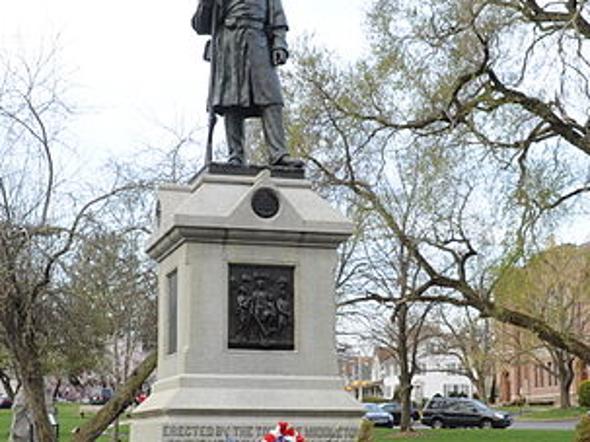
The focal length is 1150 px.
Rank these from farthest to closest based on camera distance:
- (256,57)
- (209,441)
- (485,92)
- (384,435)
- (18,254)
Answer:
1. (384,435)
2. (485,92)
3. (18,254)
4. (256,57)
5. (209,441)

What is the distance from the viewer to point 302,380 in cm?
1035

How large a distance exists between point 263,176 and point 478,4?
22.2 metres

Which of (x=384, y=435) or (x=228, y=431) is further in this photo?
(x=384, y=435)

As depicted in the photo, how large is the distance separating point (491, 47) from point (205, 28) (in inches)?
873

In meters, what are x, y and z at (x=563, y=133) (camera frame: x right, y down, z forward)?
(7.95, -2.59, 34.44)

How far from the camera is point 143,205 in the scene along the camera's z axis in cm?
2600

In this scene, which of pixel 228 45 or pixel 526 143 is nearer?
pixel 228 45

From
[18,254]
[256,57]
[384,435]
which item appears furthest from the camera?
[384,435]

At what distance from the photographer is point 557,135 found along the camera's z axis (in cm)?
3471

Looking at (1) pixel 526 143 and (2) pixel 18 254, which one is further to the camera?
(1) pixel 526 143

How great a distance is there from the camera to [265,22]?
1183cm

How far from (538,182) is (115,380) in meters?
19.8

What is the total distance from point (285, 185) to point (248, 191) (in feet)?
1.46

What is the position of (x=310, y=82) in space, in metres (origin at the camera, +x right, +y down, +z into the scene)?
(0.42, -3.80, 31.70)

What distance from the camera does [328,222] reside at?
1059 centimetres

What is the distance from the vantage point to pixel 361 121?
32.0 m

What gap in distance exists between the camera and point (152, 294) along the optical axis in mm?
27894

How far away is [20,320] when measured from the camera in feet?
84.8

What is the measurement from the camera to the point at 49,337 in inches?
1063

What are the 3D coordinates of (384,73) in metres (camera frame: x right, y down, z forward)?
(2.45, -4.07, 31.81)

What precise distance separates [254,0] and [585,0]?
2417 cm

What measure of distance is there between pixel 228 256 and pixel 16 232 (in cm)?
1548
